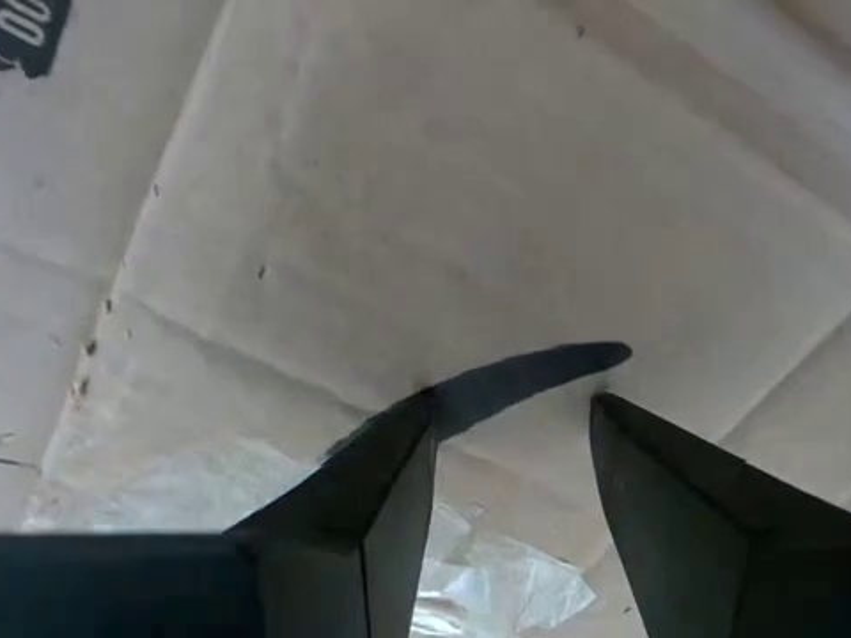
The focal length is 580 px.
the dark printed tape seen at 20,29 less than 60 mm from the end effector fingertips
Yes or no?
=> No
